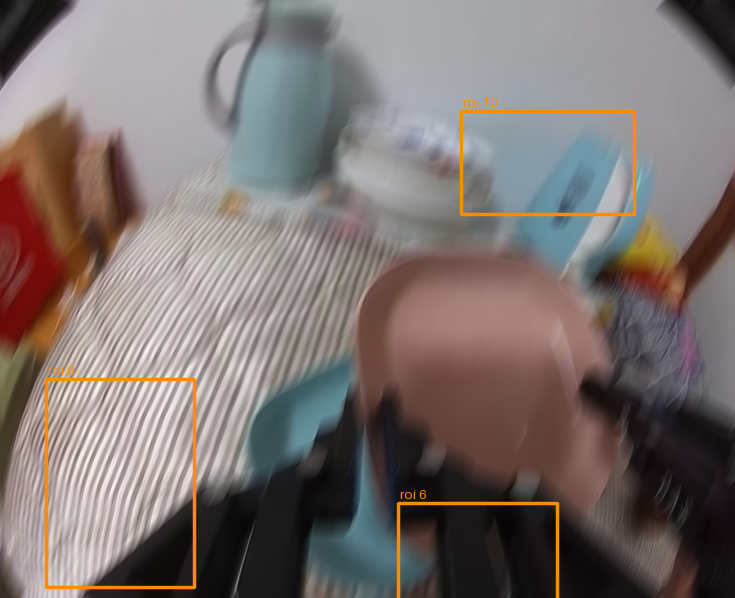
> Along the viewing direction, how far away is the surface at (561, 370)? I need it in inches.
6.1 inches
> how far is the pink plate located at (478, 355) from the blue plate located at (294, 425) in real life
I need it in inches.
4.6 inches
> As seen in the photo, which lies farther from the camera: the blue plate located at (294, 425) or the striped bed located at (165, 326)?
The striped bed
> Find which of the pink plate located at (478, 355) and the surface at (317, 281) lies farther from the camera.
The surface at (317, 281)
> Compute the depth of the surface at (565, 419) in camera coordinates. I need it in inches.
5.5 inches
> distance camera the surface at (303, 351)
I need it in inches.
9.2 inches
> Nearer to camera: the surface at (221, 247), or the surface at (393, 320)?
The surface at (393, 320)
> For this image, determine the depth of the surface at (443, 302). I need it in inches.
6.3 inches
